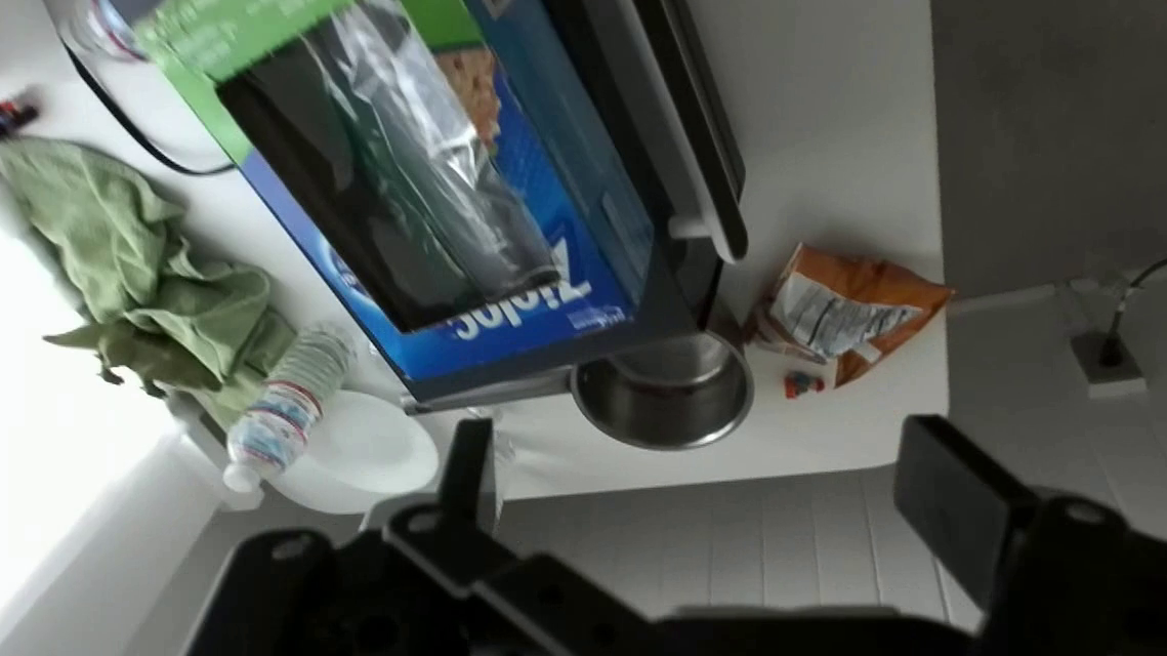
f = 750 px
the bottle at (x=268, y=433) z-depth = 65.3 cm
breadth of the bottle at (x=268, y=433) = 5.4 cm
